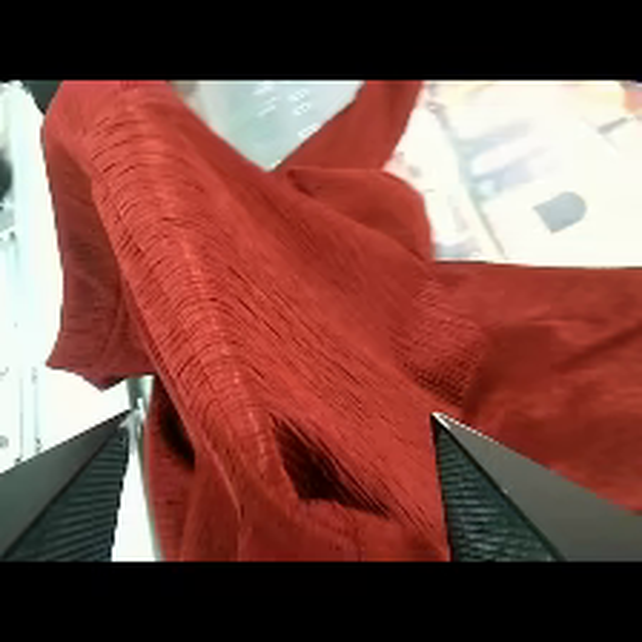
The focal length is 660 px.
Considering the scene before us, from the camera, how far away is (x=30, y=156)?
0.732 metres

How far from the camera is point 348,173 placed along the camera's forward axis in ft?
1.712

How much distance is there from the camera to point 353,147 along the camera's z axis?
0.555 meters

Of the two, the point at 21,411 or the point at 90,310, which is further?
the point at 21,411

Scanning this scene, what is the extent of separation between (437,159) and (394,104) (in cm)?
7.7

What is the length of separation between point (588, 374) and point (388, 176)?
0.225 m

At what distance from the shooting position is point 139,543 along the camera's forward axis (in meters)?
0.419

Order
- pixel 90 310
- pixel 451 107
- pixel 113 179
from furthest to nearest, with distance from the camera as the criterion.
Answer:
pixel 451 107
pixel 90 310
pixel 113 179

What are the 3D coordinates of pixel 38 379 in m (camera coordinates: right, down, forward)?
(-0.196, 0.019, 0.540)

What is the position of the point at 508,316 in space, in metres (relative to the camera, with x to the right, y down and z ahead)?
(0.142, -0.024, 0.402)

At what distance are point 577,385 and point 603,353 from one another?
0.025 m

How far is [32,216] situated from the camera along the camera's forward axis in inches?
26.33

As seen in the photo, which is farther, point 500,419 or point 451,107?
point 451,107

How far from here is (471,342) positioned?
388 mm

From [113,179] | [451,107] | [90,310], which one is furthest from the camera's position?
[451,107]

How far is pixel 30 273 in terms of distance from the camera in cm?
62.2

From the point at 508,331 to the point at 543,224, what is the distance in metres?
0.103

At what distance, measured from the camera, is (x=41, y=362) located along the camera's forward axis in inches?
21.64

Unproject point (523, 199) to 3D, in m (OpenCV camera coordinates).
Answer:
(0.174, -0.111, 0.466)

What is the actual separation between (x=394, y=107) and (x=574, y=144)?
156mm

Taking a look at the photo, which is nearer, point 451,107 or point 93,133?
point 93,133

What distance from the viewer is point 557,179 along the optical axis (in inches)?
18.23

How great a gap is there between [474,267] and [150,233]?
0.859 feet
